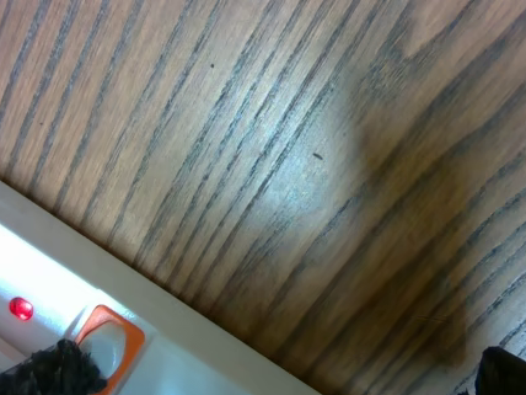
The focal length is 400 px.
Where's the small red light relative to the claw, left or right? Answer: left
What is the remaining forward travel for the fingers to reach the small red light? Answer: ~0.4 in
How far should the fingers shift up or down, in the wrist frame, to be in line with the small red light? Answer: up 0.3 in
